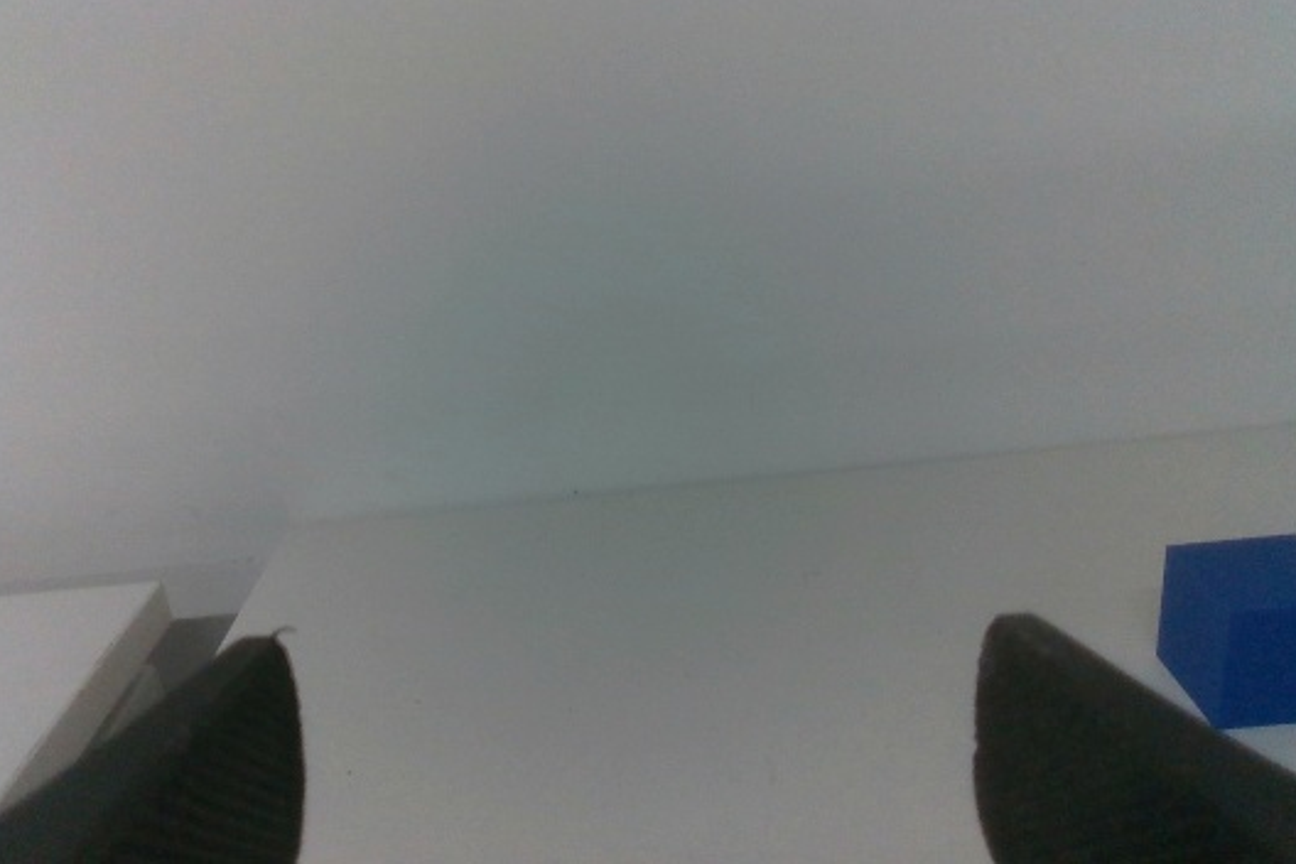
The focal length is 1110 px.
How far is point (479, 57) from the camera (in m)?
0.565
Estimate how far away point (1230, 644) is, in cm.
39.1
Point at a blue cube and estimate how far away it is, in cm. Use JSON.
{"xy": [1265, 619], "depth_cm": 38.8}
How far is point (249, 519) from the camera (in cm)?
65.6
